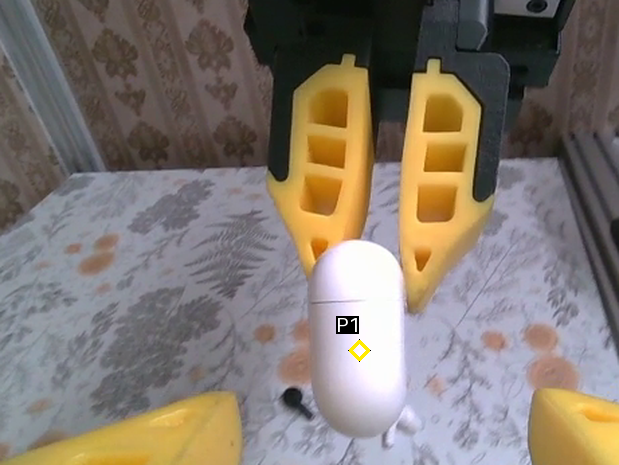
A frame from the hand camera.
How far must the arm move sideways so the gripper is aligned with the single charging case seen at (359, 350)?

left 0.5 centimetres

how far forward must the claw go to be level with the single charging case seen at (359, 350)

1.7 centimetres

